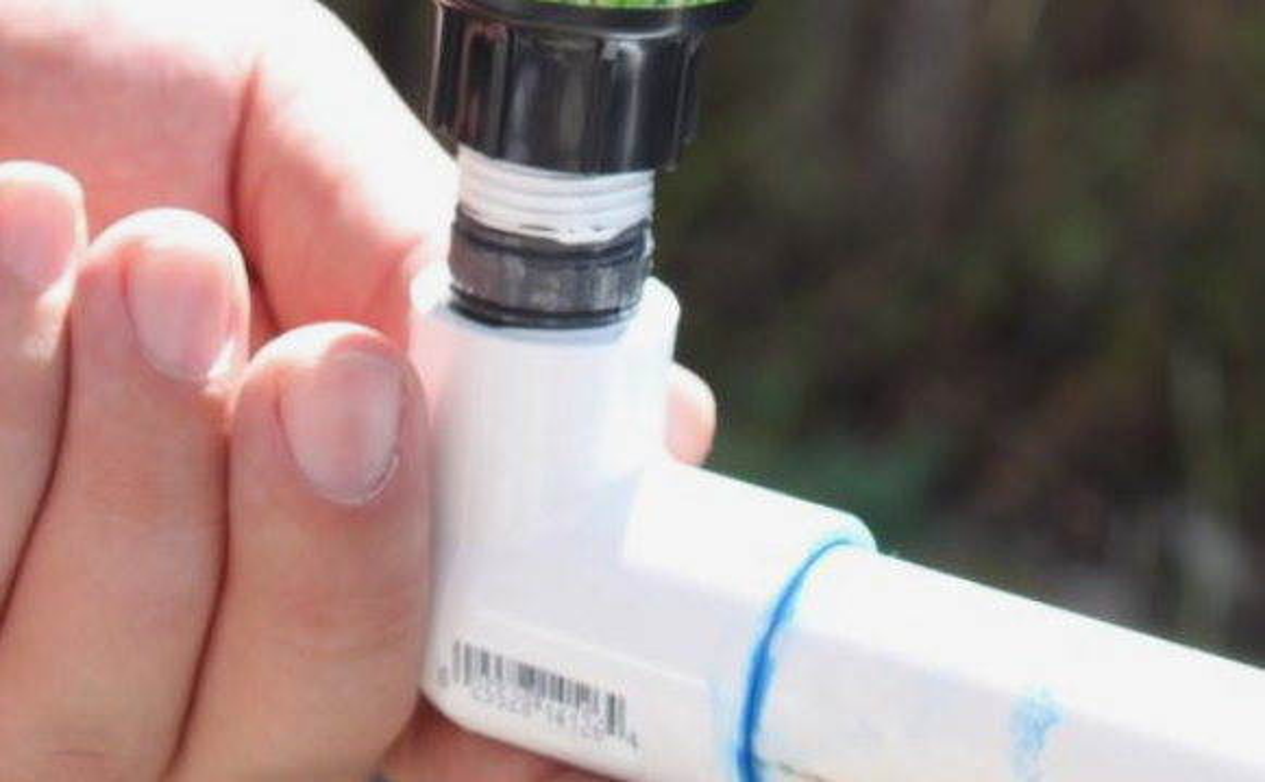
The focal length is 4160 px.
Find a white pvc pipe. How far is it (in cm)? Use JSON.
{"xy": [551, 199], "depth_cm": 43.3}
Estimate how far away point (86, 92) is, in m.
0.54
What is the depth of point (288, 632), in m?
0.47
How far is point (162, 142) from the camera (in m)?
0.55
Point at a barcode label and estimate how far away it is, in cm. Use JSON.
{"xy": [538, 693], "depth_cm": 45.2}
